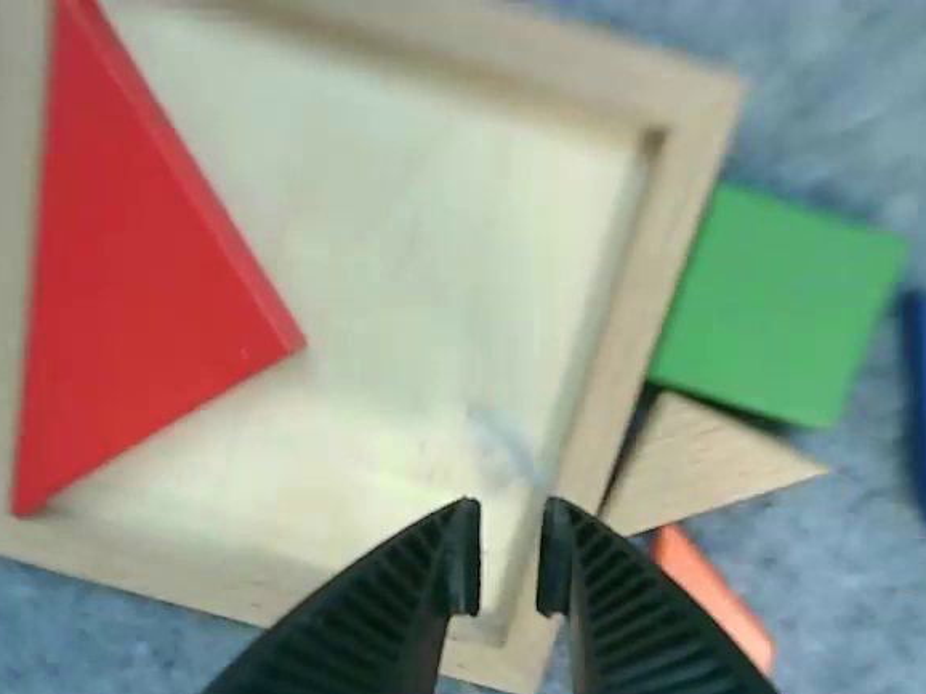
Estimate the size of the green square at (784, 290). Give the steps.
Actual size: about 3.5 cm
Opposite edges: (748, 409), (810, 210)
Apparent size = sqrt((810 - 748)^2 + (409 - 210)^2) = 208 px
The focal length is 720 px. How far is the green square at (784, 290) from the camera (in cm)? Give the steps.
Depth = focal length * actual size / apparent size = 720 * 3.5 / 208 = 12.1 cm
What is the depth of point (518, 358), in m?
0.130
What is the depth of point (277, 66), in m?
0.117
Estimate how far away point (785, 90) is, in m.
0.117
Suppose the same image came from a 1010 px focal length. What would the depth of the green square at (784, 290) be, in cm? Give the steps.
Depth = focal length * actual size / apparent size = 1010 * 3.5 / 208 = 17.0 cm
